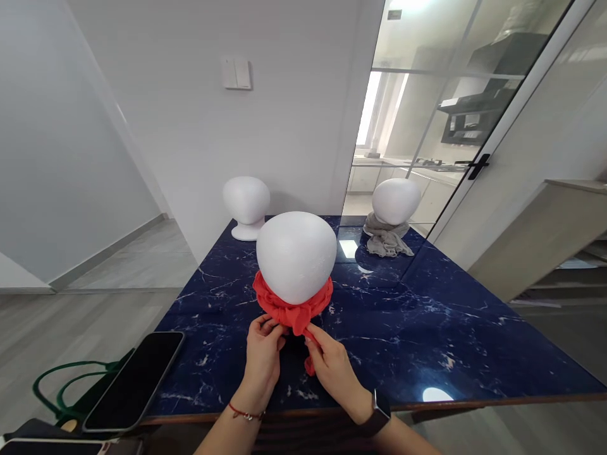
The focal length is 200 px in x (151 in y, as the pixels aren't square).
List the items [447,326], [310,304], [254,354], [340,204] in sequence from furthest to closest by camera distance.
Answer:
[340,204] > [447,326] > [310,304] > [254,354]

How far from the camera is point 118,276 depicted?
154.3 centimetres

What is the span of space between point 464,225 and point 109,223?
2.808m

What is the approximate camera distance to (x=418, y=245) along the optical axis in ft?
2.367

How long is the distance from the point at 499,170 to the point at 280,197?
1180 millimetres

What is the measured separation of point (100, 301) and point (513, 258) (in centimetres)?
258.4

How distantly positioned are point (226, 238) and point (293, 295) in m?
0.493

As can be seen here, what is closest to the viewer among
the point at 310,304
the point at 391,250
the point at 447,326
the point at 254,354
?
the point at 254,354

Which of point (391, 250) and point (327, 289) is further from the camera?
point (391, 250)

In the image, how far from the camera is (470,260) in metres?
1.345

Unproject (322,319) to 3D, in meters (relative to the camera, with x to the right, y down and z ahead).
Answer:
(0.042, 0.271, 0.434)

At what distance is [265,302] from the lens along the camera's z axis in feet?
1.312

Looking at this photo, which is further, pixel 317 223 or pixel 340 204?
pixel 340 204

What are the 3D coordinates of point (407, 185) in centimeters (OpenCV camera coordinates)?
(34.2, -18.1, 64.2)

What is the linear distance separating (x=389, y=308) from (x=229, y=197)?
24.59 inches

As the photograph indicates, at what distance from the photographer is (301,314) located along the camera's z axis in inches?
13.81

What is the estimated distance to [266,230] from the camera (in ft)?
1.220

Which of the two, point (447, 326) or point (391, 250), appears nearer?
point (447, 326)

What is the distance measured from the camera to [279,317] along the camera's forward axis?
34.9 cm

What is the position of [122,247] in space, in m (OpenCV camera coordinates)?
(-1.768, 0.262, 1.918)

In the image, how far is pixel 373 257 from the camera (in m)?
0.650

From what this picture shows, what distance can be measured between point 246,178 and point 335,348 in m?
0.618

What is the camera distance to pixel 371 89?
9.128ft
